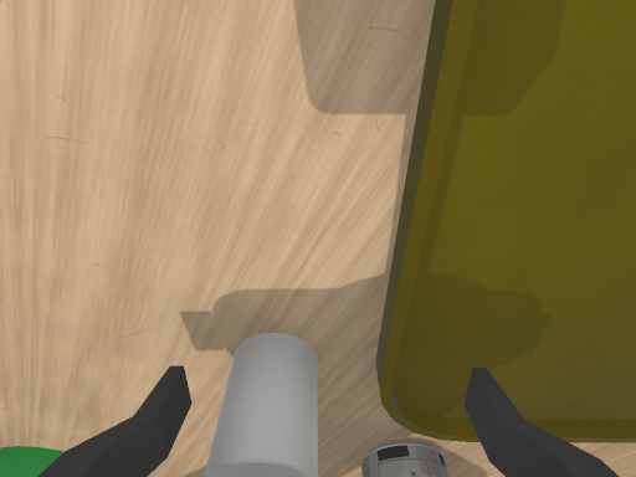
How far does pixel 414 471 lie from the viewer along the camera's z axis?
0.184m

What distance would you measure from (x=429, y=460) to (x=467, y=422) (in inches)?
1.40

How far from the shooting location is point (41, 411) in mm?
184

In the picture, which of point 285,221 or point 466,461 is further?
point 466,461

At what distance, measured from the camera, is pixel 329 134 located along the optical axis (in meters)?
0.095

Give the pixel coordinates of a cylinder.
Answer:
[268,411]

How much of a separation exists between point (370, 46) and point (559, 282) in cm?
11.1

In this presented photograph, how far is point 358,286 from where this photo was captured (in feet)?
0.422

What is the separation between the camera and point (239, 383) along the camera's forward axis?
0.127m

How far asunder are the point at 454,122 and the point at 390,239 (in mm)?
43

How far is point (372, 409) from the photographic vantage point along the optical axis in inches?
7.15

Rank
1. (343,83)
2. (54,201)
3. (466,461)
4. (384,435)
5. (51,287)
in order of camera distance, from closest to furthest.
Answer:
(343,83) < (54,201) < (51,287) < (384,435) < (466,461)

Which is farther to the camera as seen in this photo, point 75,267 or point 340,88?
point 75,267

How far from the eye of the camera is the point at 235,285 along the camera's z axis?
5.06 inches

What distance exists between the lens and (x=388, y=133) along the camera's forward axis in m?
0.094

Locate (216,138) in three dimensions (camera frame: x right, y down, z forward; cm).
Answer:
(-3.0, -3.0, 9.5)

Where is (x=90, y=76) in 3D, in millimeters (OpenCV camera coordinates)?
(-61, -43, 86)

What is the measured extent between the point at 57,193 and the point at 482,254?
5.77 inches
